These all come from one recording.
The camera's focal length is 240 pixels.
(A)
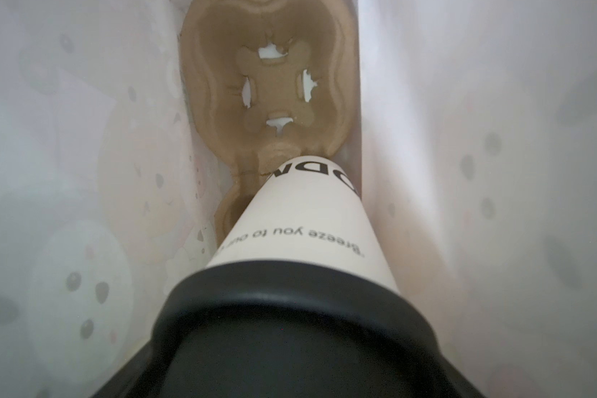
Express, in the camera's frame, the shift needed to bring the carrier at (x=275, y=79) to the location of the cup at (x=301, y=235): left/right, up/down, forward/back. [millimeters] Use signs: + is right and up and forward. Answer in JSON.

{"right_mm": 14, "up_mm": -91, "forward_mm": -105}

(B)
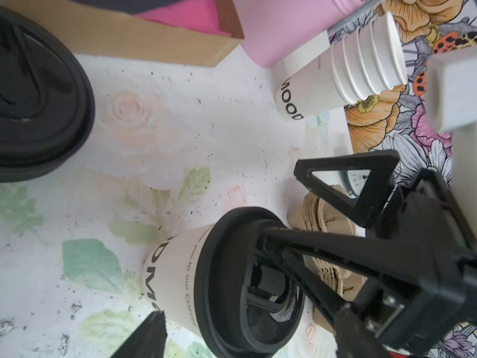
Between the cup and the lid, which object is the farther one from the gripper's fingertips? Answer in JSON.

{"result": "cup"}

